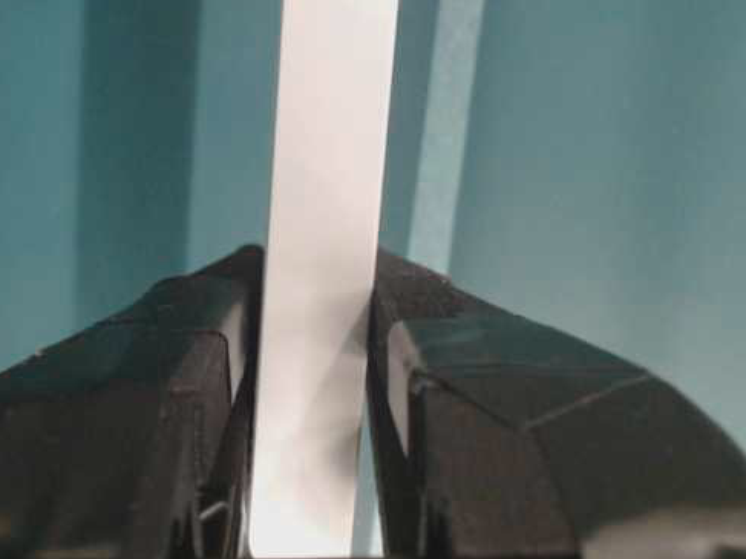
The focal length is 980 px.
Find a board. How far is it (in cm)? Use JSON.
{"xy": [337, 94], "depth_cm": 12.2}
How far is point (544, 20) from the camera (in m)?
0.260
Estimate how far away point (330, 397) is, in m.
0.130
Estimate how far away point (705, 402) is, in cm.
28.6
